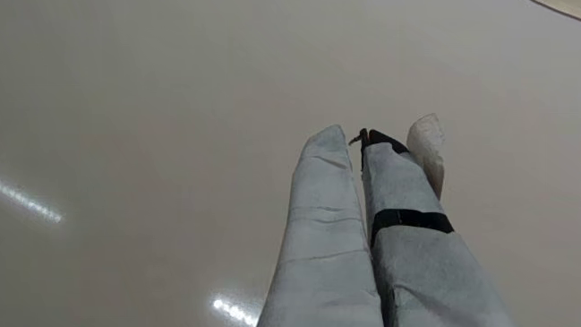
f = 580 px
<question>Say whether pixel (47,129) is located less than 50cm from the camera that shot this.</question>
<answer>Yes</answer>
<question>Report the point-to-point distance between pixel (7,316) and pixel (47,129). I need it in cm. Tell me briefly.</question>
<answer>Straight line: 10.1cm.</answer>
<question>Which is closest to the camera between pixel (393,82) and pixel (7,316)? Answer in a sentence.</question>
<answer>That would be pixel (7,316).</answer>
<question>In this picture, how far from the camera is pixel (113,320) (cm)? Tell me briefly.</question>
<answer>25.1cm, roughly.</answer>
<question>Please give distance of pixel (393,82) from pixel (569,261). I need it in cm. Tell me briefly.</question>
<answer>roughly 13.0cm</answer>
